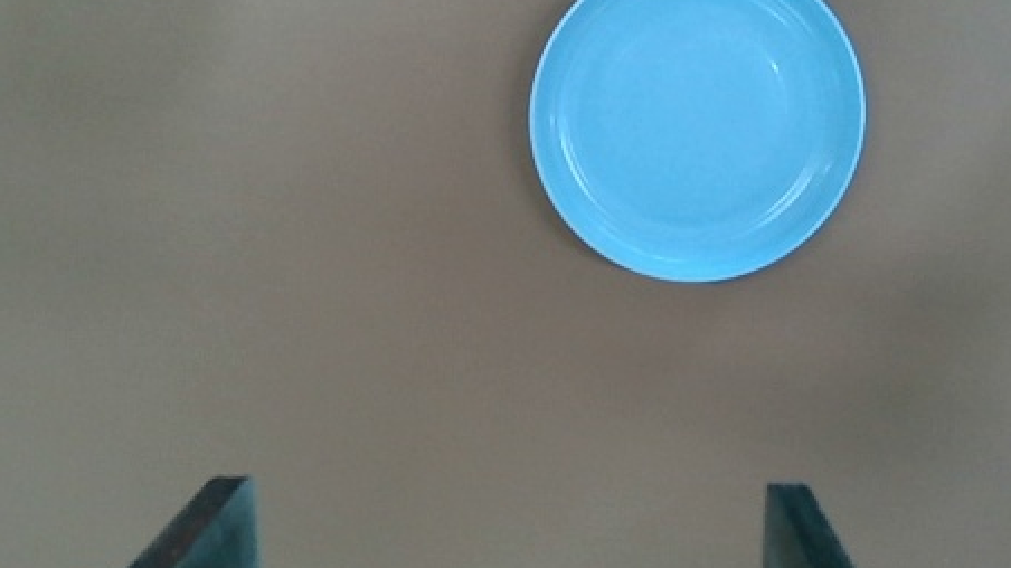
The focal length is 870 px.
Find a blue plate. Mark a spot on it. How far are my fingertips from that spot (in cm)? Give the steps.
Where the fingertips would meet: at (518, 504), depth ≈ 16.4 cm
Blue plate: at (696, 115), depth ≈ 53.3 cm
Forward = object depth - fingertip depth = 53.3 - 16.4 = 36.9 cm
Right of the fingertips ≈ 8.5 cm
Down from the fingertips ≈ -10.5 cm
Total distance = sqrt(forward^2 + right^2 + down^2) = sqrt(36.9^2 + 8.5^2 + (-10.5)^2) = 39.3 cm
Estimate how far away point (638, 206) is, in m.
0.542
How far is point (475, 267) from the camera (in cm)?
55.7
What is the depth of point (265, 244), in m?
0.558
